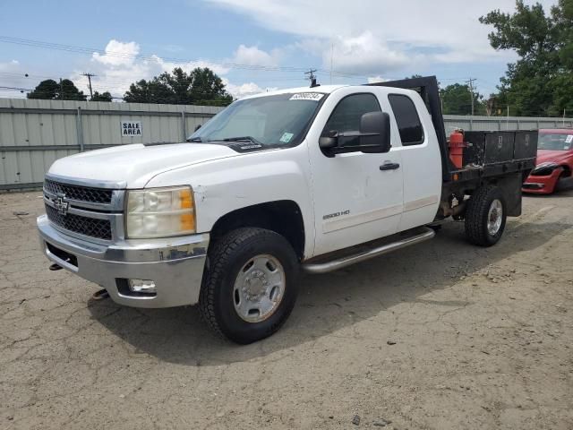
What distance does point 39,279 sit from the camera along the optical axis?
4.97m

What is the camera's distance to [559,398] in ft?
9.21

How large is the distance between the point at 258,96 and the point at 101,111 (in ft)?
31.8

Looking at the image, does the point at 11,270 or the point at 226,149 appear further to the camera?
the point at 11,270

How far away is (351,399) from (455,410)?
0.59 meters

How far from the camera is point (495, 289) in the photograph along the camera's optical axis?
4.69 meters

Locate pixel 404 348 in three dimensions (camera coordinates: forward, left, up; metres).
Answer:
(3.46, -0.86, -0.98)

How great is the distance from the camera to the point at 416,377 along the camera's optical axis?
305 centimetres

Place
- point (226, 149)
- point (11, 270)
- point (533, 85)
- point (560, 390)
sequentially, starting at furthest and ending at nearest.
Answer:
point (533, 85), point (11, 270), point (226, 149), point (560, 390)

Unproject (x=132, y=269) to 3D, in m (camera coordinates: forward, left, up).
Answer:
(2.99, 0.98, -0.34)

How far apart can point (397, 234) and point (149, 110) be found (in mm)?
10668

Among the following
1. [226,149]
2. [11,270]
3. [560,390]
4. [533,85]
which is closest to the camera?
[560,390]

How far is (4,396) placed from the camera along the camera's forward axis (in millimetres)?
2883

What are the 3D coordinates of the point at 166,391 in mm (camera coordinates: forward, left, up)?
(2938, 752, -1098)

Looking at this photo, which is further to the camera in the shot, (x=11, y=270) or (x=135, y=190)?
(x=11, y=270)

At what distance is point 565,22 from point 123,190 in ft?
201

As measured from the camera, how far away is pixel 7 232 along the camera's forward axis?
7270mm

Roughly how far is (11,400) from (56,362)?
0.47 meters

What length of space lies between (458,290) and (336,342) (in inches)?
69.1

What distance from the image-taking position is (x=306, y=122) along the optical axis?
3.92 meters

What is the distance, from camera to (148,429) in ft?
8.41

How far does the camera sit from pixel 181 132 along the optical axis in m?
14.4

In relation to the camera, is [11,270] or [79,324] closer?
[79,324]
